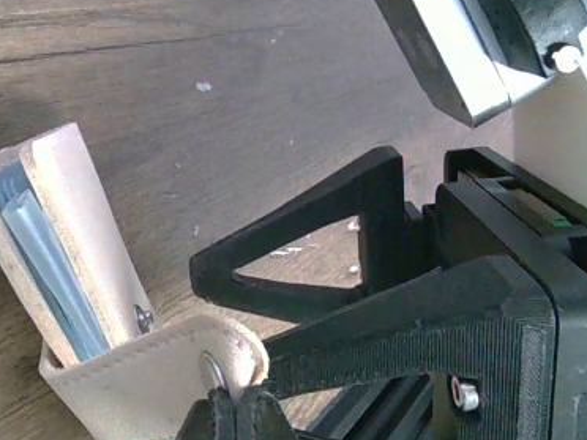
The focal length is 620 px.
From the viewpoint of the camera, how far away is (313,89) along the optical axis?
0.319 metres

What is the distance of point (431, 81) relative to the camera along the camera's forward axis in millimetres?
149

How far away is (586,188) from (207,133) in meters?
0.147

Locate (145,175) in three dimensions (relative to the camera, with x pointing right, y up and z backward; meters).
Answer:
(-0.053, 0.016, -0.219)

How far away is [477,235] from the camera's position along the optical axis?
14.5cm

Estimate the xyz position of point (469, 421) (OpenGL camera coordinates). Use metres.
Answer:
(0.033, -0.039, -0.122)

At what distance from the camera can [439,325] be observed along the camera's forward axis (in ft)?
0.374

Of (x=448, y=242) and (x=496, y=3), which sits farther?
(x=448, y=242)

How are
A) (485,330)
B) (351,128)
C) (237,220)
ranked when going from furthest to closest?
(351,128) → (237,220) → (485,330)

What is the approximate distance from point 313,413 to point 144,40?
0.589 ft

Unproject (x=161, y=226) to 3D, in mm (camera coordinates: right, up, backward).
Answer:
(-48, -2, -223)

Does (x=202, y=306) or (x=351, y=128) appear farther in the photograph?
(x=351, y=128)

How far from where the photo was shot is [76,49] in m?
0.200

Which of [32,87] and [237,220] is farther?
[237,220]

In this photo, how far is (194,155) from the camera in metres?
0.241

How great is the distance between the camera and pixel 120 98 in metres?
0.213

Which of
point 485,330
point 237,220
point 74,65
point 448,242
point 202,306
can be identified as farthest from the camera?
point 237,220

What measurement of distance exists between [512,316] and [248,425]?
0.176ft

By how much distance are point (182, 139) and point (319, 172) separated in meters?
0.096

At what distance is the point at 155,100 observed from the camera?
0.227 metres

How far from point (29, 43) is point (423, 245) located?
14.2 cm

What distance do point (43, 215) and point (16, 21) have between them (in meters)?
0.085

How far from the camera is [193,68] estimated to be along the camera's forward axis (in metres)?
0.247
